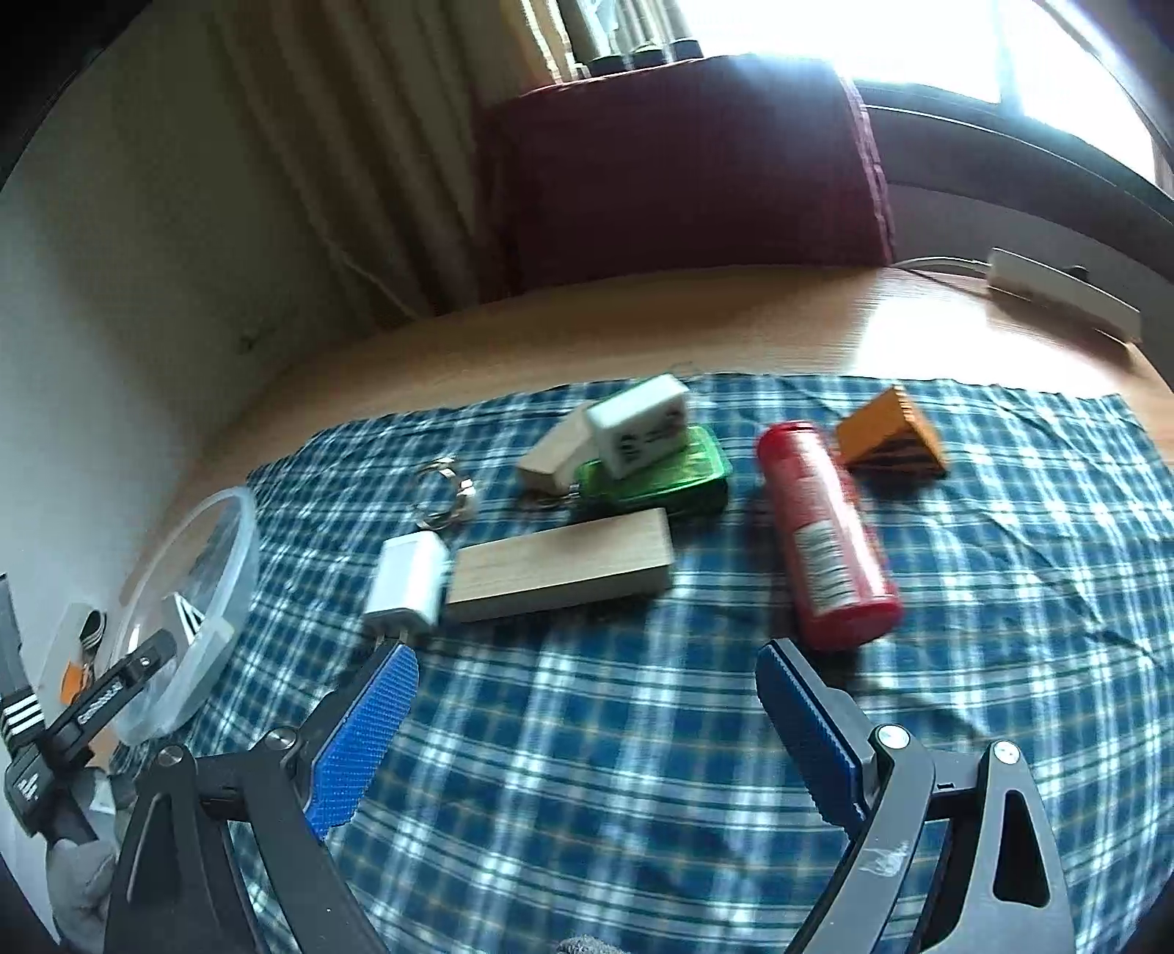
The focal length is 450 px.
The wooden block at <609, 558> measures 32 mm across.
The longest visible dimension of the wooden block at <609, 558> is 93 mm.
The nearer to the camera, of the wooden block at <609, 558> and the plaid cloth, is the plaid cloth.
